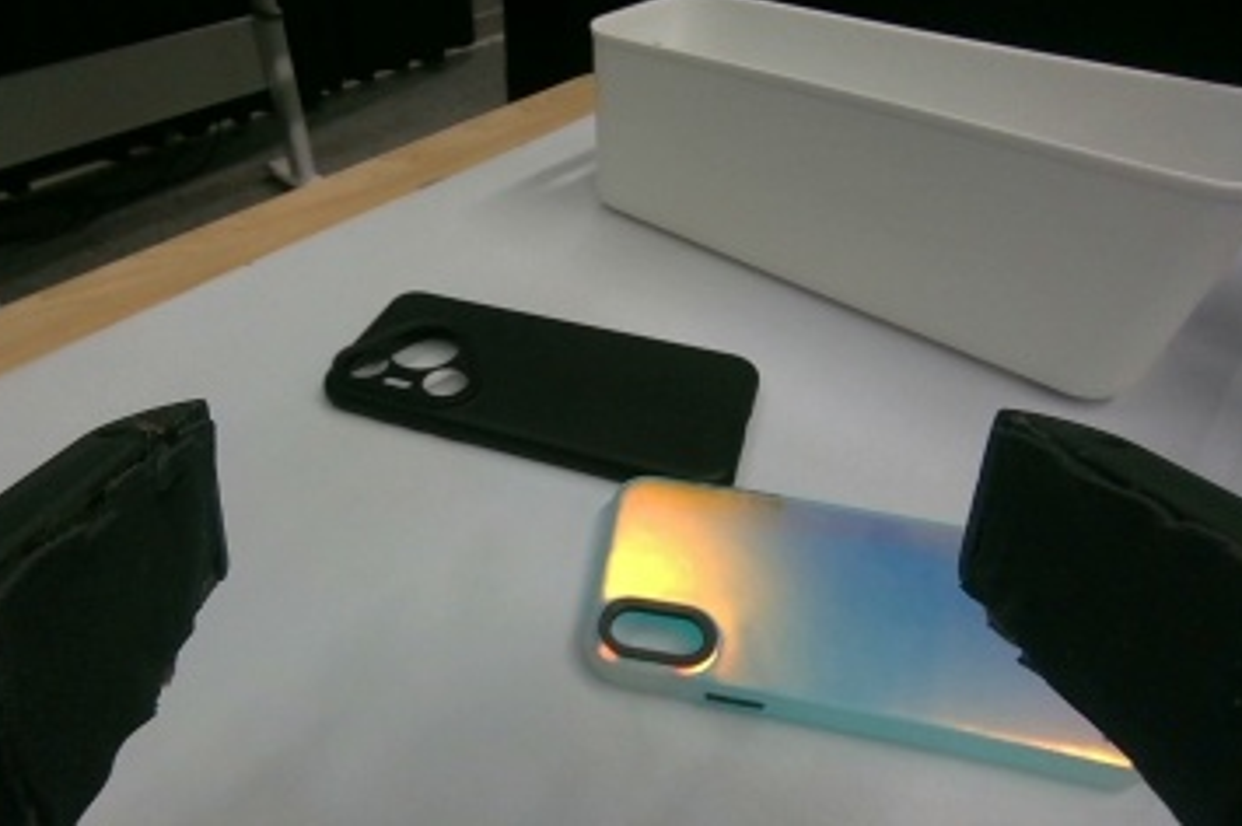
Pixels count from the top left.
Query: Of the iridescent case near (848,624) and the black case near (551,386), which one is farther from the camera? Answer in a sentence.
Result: Of the black case near (551,386) and the iridescent case near (848,624), the more remote from the camera is the black case.
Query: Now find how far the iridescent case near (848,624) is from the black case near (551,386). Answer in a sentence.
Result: Measured point to point, the black case near (551,386) and the iridescent case near (848,624) are 13.5 centimetres apart.
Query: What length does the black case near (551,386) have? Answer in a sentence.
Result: The longest measurement of the black case near (551,386) is around 16.2 centimetres.
